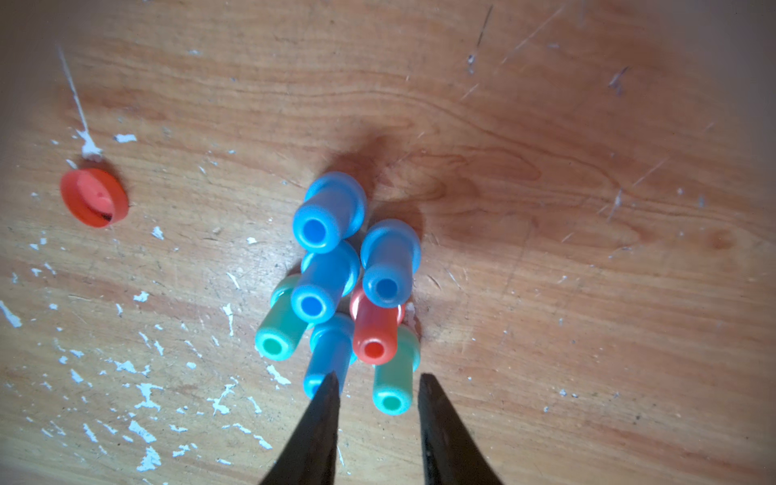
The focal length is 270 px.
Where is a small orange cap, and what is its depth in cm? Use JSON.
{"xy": [95, 199], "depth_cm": 13.3}
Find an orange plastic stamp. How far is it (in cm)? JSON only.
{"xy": [376, 344], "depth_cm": 10.9}
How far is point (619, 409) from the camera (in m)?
0.150
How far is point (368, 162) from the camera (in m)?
0.116
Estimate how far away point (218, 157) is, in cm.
12.2
